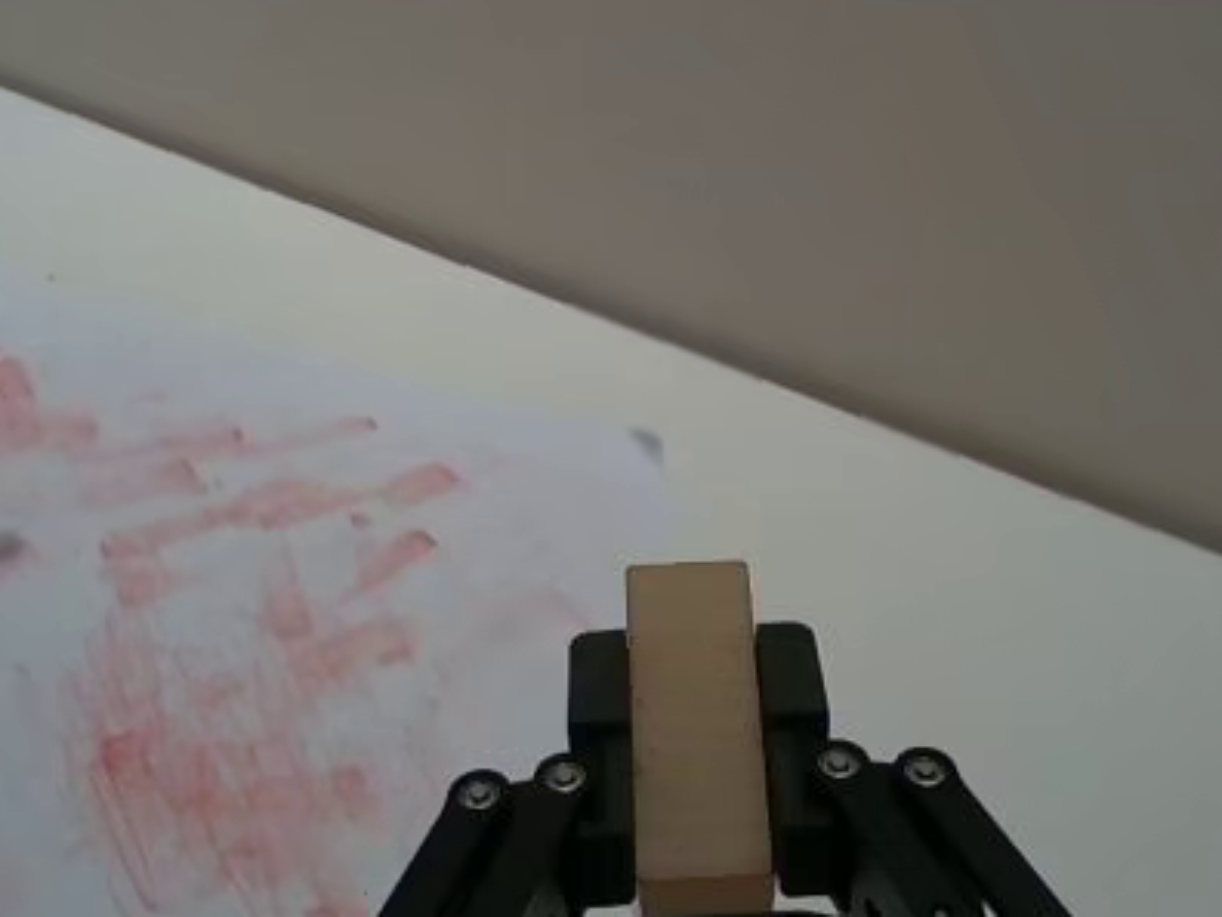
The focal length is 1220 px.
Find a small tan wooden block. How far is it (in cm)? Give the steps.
Location: (695, 677)
Edges: (635, 742), (761, 735)
Span in pixels = √((761 − 635)² + (742 − 735)²) = 126 px
Real span ≈ 1.6 cm
Distance = focal length × real span ÷ span in pixels = 1220 × 1.6 ÷ 126 = 15.5 cm
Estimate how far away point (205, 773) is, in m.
0.27
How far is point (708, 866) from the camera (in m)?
0.14
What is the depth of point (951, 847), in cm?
13.2
